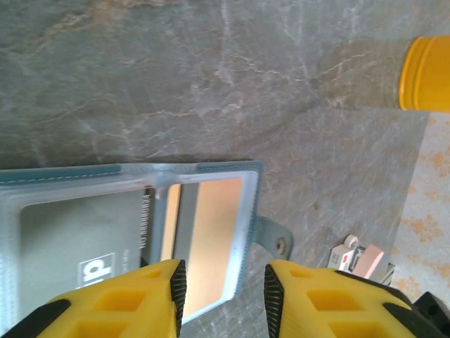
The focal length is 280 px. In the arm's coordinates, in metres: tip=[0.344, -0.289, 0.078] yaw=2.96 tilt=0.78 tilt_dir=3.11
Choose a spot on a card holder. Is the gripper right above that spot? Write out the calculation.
Card holder: at (80, 227)
Where the gripper would land: (147, 217)
Offset right in the picture ≈ -0.029 m
Offset up in the picture ≈ 0.008 m, after correcting for the viewing angle (in raw pixels, the point is below the landing spot)
Picture right, in the arm's axes = (cos(yaw), sin(yaw)) = (cos(2.96), sin(2.96)) = (-0.984, 0.181)
Picture up, in the arm's axes = (-sin(yaw), cos(yaw)) = (-0.181, -0.984)
Move = offset right · picture right + offset up · picture up = -0.029 · (-0.984, 0.181) + 0.008 · (-0.181, -0.984) = (0.027, -0.013) m
Goal = tip + move = (0.344, -0.289) + (0.027, -0.013) = (0.371, -0.302) m
Length of the move = √(0.027² + (-0.013)²) = 0.030 m
Lined up (within 0.02 m)? 0.030 ≥ 0.02, so no
